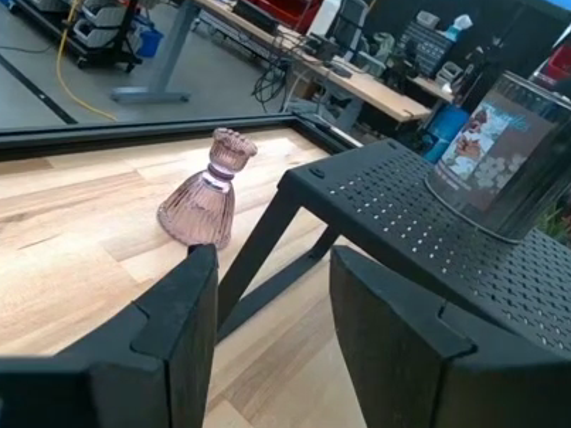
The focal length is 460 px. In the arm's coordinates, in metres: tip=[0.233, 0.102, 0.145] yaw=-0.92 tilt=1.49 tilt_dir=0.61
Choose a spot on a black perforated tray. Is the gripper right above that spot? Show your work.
Black perforated tray: at (529, 284)
Spot straight below the gripper: below the image
Gap right in the image ≈ 0.174 m
Gap up in the image ≈ 0.113 m
Image right, in the arm's axes = (cos(yaw), sin(yaw)) = (cos(-0.92), sin(-0.92)) = (0.606, -0.796)
Image up, in the arm's axes = (-sin(yaw), cos(yaw)) = (0.796, 0.606)
Move = gap right * image right + gap up * image up = 0.174 * (0.606, -0.796) + 0.113 * (0.796, 0.606) = (0.195, -0.070) m
New position = tip + move = (0.233, 0.102) + (0.195, -0.070) = (0.428, 0.032) m
Length of the move = sqrt(0.195^2 + (-0.070)^2) = 0.207 m
Lined up (within 0.02 m)? 0.207 >= 0.02, so no
